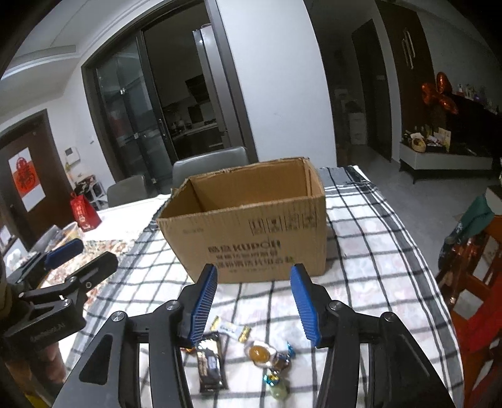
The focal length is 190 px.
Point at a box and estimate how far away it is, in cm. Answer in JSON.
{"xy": [255, 220], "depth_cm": 23.2}
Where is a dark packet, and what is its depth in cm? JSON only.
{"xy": [211, 377], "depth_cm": 18.0}
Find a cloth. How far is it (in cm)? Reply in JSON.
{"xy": [377, 271], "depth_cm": 26.3}
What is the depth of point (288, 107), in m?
1.168
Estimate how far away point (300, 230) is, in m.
0.236
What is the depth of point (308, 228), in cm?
23.3
